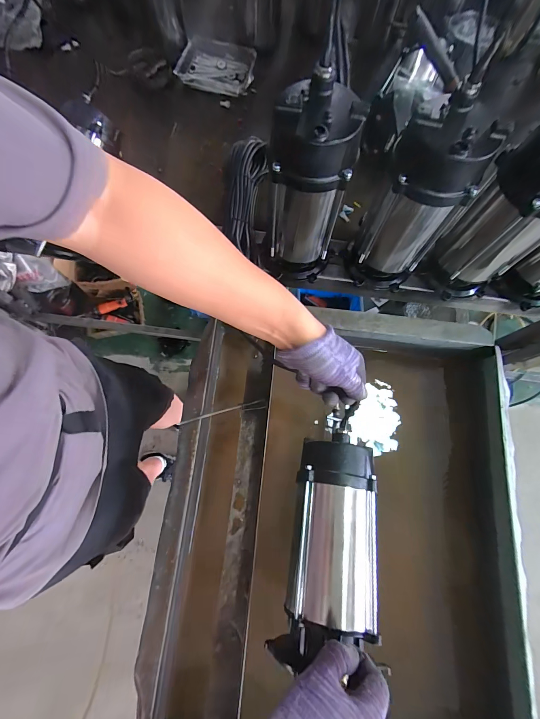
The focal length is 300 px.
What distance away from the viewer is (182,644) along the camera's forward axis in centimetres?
55.9

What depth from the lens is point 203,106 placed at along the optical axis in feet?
2.61

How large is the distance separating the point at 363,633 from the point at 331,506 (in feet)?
0.46

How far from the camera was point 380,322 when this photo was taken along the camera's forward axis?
59.8 cm

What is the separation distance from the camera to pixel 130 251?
11.00 inches

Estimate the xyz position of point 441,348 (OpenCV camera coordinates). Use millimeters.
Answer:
(358, -23, 633)

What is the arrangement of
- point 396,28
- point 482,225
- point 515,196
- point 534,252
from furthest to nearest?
point 396,28 > point 534,252 > point 482,225 > point 515,196

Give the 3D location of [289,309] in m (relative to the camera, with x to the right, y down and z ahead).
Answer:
(0.021, -0.054, 0.329)

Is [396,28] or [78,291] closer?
[396,28]

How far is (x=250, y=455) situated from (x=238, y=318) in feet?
0.93

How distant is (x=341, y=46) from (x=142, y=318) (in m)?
1.26

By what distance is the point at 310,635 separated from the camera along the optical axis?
1.214 feet

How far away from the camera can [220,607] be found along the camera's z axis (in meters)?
0.47

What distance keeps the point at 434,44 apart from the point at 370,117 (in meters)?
0.15

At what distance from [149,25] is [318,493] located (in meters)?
1.31

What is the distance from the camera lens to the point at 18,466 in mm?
289

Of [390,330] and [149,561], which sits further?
[149,561]

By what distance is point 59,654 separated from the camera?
1055 millimetres

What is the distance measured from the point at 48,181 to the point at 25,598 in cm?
51.9

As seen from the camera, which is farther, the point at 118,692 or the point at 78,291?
the point at 78,291

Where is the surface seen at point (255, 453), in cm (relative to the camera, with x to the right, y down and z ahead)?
(-2.5, 16.5, 52.9)

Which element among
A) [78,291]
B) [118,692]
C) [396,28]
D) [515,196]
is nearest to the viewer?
[515,196]

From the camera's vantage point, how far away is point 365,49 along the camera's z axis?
0.88 meters
